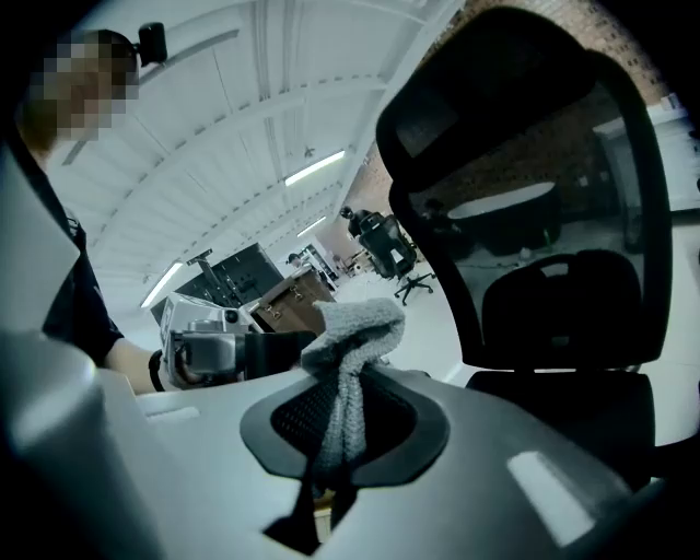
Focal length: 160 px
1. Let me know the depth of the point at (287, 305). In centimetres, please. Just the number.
63.6
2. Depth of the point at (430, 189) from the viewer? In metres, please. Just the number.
0.270
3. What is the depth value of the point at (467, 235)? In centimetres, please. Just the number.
26.7
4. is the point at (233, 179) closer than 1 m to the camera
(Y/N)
N.
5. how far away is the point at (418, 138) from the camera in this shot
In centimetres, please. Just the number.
20.9
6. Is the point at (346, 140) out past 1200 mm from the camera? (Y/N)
Y.
